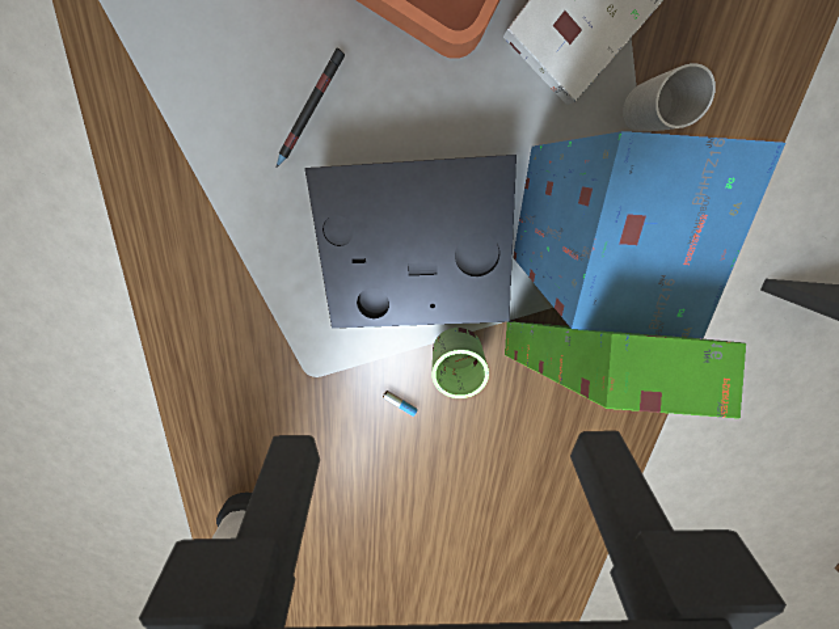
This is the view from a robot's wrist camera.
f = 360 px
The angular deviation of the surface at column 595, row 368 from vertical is 0 deg.
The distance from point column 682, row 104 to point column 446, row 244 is 21.5 centimetres.
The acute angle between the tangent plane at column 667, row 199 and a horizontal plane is 0 deg.
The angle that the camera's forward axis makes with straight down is 23 deg.
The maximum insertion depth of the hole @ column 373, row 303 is 1.3 centimetres.
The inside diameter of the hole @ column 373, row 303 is 3.0 centimetres.
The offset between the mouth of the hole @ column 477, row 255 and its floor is 0.7 centimetres.
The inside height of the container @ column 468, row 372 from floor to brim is 5.0 centimetres.
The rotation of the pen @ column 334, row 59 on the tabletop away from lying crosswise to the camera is 52 deg.
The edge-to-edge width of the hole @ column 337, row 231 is 2.6 centimetres.
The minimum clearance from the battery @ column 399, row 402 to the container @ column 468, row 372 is 6.4 centimetres.
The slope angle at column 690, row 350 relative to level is 23 deg.
